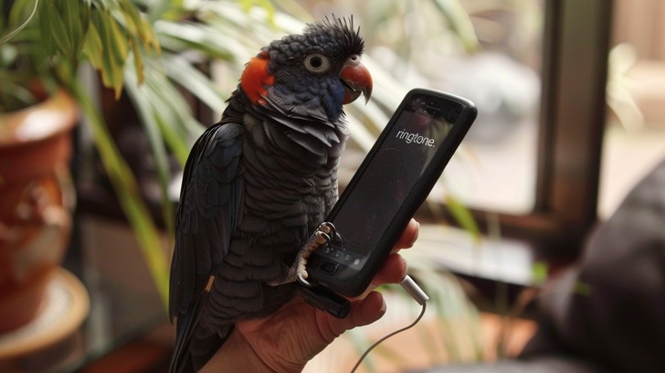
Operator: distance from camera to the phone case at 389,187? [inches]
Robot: In camera coordinates, the phone case at 389,187 has a depth of 26.4 inches.
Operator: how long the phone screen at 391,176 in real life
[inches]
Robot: The true length of the phone screen at 391,176, not its pixel size, is 4.4 inches.
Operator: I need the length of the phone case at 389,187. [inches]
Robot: The object referred to as the phone case at 389,187 is roughly 5.3 inches long.
